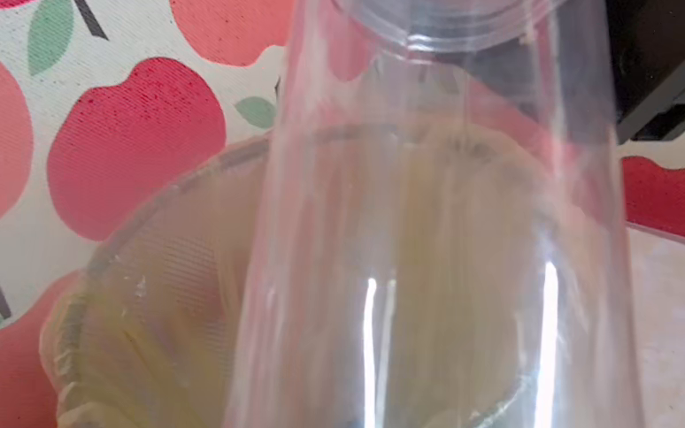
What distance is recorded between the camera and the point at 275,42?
687 mm

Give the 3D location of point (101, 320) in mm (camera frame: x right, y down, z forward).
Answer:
(-116, 50, 303)

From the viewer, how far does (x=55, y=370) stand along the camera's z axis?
267 millimetres

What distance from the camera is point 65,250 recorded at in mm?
549

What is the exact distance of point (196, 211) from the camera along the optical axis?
0.357 meters

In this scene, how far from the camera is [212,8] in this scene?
0.619 meters

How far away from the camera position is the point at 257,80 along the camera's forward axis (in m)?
0.676

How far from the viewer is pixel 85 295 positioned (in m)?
0.300

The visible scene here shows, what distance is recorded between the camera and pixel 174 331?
34.7cm

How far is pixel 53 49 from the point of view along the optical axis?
51.6cm

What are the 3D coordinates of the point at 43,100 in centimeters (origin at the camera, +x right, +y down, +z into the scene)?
(-23.7, -8.4, 51.6)

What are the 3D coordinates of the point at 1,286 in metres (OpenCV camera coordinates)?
(-0.273, 0.057, 0.514)

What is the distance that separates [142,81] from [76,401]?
1.231 ft
